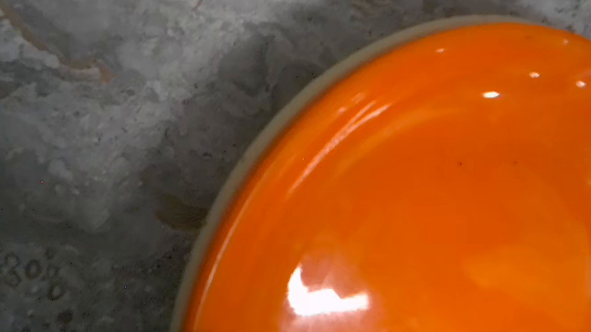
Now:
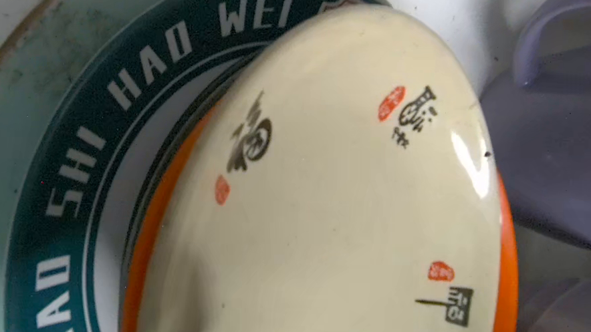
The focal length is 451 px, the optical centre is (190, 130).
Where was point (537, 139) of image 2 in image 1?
out of view
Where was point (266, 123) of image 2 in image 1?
moved
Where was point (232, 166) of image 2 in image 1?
moved
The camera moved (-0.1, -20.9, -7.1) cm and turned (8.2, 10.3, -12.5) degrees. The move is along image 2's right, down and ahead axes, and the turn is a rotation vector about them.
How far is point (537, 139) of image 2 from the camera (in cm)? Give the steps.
Match in image 1: out of view, so can't triangulate
Estimated depth ≈ 19.1 cm
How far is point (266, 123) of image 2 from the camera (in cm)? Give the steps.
Match in image 1: it moved, so can't triangulate
Estimated depth ≈ 10.6 cm
